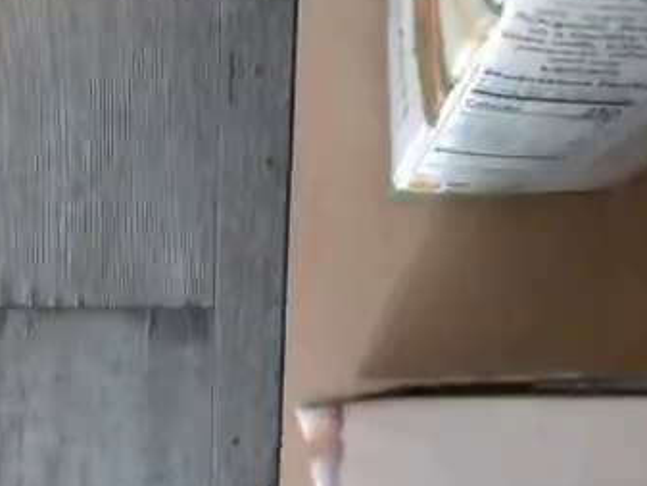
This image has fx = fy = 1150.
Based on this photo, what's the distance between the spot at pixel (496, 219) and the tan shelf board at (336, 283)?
50 millimetres
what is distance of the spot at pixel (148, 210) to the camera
416 millimetres
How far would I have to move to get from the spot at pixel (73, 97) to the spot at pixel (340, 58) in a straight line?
125 millimetres
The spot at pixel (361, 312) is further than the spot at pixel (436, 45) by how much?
94 millimetres
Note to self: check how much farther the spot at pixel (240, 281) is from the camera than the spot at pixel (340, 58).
70 millimetres
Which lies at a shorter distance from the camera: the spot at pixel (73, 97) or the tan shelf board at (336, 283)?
the tan shelf board at (336, 283)
